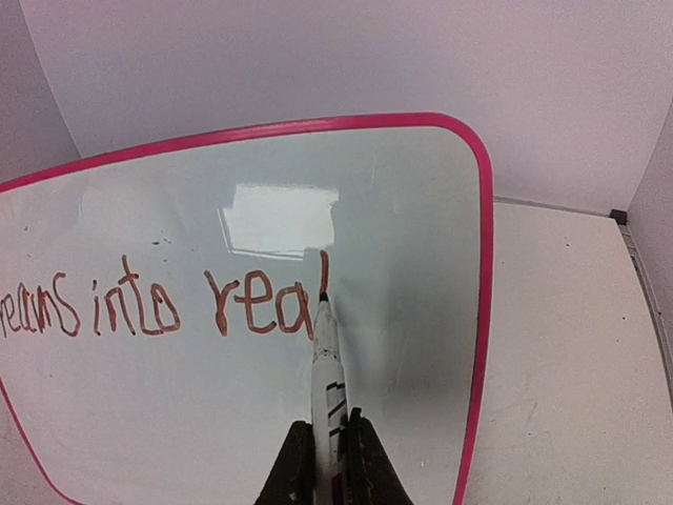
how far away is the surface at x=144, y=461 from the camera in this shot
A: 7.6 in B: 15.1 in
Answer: A
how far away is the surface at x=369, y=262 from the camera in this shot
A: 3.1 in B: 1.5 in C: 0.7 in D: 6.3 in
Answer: D
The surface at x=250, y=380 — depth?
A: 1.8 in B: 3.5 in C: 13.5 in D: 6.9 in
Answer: D
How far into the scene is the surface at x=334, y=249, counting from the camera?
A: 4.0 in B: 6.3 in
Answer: B
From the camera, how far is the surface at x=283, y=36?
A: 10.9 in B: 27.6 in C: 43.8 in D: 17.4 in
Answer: D
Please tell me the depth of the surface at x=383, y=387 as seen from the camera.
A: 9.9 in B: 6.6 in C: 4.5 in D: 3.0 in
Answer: B
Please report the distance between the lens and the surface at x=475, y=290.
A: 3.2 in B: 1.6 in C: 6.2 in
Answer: C
